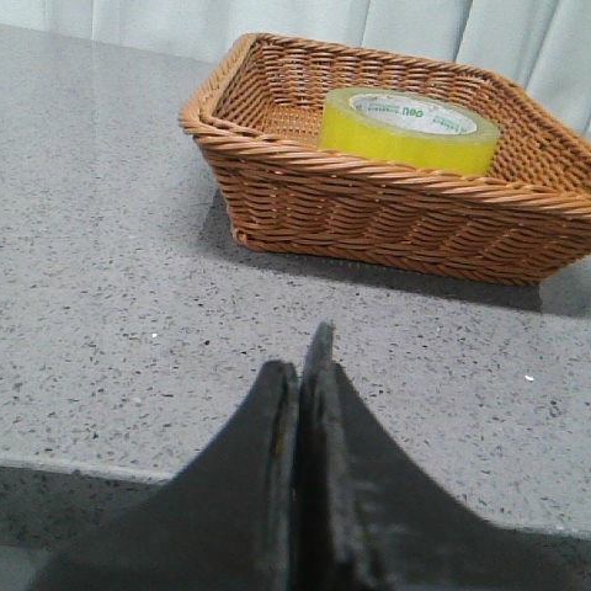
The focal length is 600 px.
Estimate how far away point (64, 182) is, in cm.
35.5
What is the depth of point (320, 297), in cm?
29.1
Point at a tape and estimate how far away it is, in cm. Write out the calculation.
Pixel: (378, 123)
Edges: (324, 113), (496, 145)
Span in pixels = √((496 - 324)² + (145 - 113)²) = 175 px
Actual span ≈ 10.3 cm
Distance from the camera = focal length × actual span / span in pixels = 600 × 10.3 / 175 = 35.3 cm
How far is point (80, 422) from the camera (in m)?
0.20
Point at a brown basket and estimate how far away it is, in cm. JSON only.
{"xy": [554, 197], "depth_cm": 27.3}
